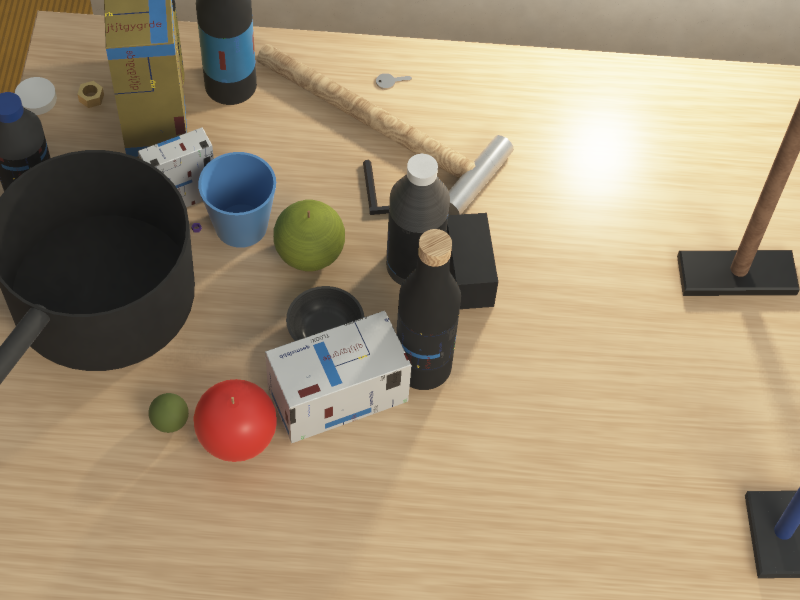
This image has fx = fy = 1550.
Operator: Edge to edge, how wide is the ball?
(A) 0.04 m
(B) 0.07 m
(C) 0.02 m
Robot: (A)
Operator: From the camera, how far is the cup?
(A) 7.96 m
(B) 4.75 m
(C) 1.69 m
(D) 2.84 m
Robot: (C)
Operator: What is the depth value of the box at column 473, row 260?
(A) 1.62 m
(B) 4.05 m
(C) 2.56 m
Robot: (A)
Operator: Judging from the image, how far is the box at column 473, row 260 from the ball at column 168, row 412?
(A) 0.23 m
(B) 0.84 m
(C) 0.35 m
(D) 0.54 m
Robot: (C)
